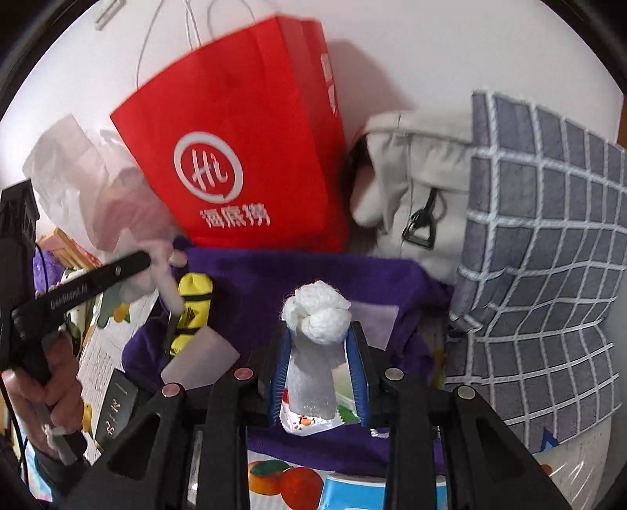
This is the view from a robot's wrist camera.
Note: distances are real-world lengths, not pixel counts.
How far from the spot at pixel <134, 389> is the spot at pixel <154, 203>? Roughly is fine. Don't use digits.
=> Eleven inches
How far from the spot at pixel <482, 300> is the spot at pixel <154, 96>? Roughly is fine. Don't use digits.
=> Thirteen inches
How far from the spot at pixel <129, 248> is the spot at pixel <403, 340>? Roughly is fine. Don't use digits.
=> Ten inches
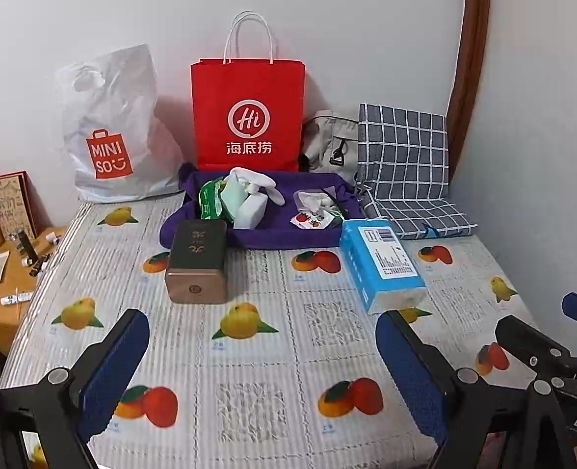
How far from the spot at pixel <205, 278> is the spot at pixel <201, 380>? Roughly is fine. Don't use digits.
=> Five inches
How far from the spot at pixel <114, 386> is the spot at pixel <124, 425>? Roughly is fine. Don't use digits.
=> Eleven inches
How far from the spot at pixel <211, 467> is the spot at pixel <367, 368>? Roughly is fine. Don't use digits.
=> Nine inches
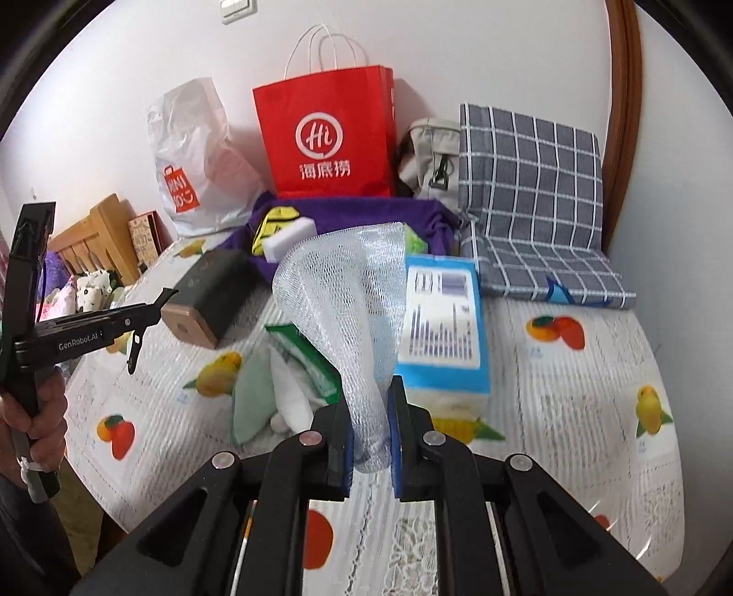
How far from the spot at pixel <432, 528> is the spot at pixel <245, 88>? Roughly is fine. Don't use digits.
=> Thirty inches
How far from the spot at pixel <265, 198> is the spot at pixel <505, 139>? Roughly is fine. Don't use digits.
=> Eighteen inches
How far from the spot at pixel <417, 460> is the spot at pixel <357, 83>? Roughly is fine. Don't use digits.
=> Nineteen inches
